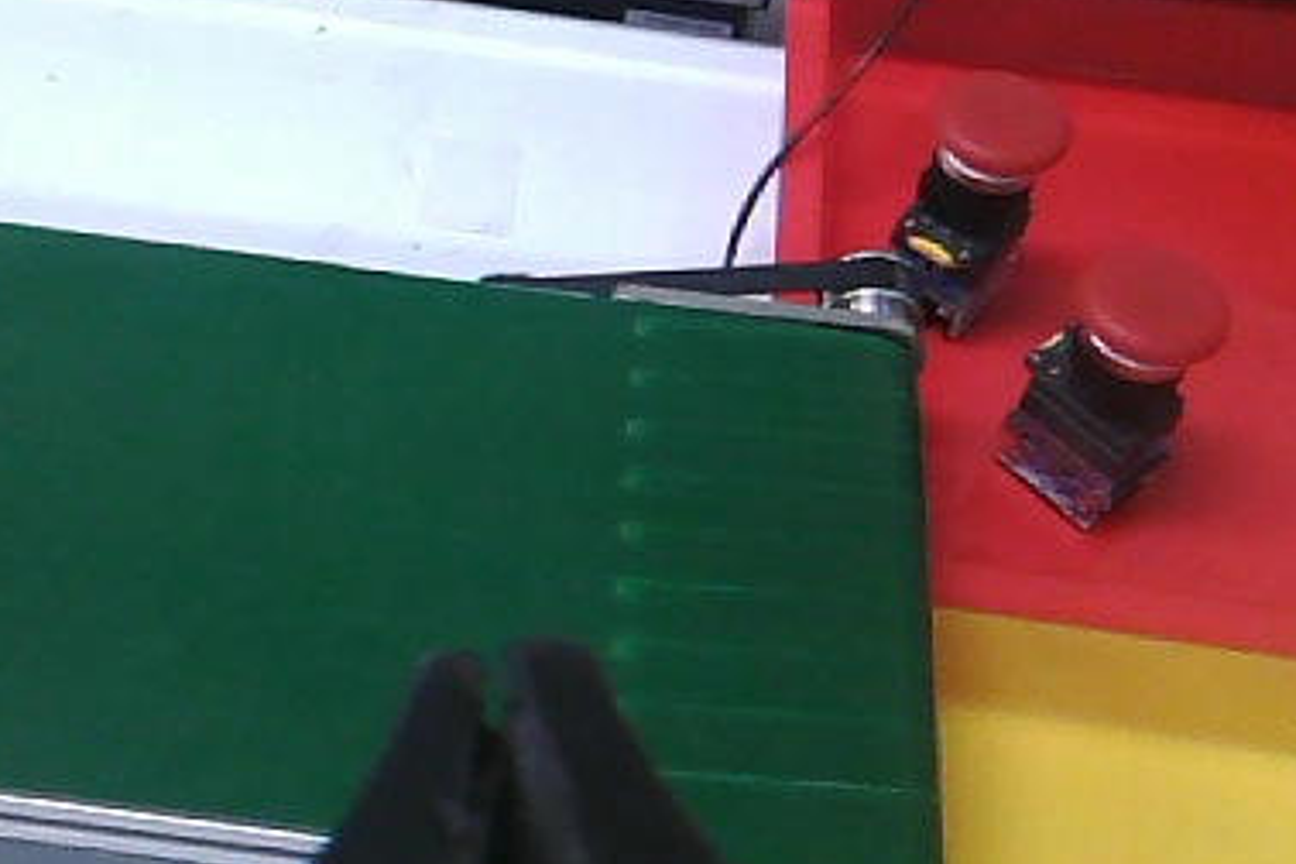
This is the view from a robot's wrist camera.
**The red button located at [1150, 306] less wide than 2 cm?**
no

